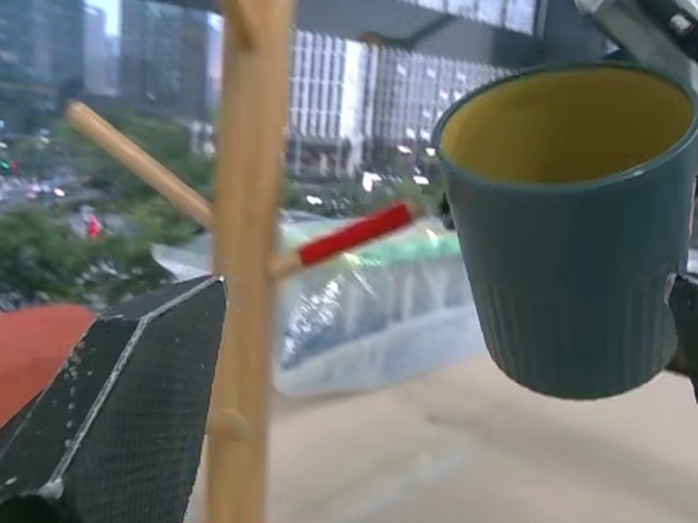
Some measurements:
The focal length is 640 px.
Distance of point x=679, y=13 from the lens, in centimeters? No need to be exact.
23
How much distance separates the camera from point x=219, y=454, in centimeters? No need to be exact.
24
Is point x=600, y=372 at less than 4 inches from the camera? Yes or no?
no
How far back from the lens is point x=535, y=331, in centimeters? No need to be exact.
21
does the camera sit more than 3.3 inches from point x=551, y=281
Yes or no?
yes
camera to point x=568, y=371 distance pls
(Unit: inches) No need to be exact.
9
